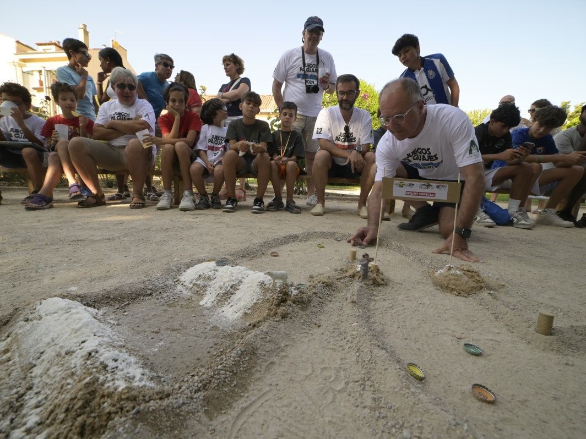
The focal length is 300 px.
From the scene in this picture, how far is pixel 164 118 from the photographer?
4.23 m

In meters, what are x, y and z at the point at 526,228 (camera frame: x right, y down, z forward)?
(2.88, 0.11, 3.79)

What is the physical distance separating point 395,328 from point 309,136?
12.5 ft

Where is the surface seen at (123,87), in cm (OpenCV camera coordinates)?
(-223, -174, 392)

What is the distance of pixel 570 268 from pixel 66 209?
5.11m

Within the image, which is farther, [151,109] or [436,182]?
[151,109]

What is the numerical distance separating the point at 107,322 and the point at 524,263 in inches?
106

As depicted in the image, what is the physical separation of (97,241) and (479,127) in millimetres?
4395

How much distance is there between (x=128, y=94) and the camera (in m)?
3.98

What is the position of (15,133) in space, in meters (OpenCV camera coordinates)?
(-4.06, -1.26, 4.31)

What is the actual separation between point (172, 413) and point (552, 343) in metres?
1.42

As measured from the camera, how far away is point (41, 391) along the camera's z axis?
799mm

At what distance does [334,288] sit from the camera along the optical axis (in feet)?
5.32

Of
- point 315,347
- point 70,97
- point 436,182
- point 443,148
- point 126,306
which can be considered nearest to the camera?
point 315,347

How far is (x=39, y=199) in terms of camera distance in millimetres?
3683

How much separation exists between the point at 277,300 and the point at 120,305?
0.72 meters

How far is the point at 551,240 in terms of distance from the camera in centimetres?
317

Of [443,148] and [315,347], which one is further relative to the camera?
[443,148]

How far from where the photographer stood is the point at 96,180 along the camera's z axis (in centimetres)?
406

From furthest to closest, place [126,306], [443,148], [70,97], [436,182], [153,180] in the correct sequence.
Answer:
[153,180], [70,97], [443,148], [436,182], [126,306]

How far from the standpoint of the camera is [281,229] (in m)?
2.93

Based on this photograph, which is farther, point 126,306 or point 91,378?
point 126,306

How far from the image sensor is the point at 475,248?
2.61m
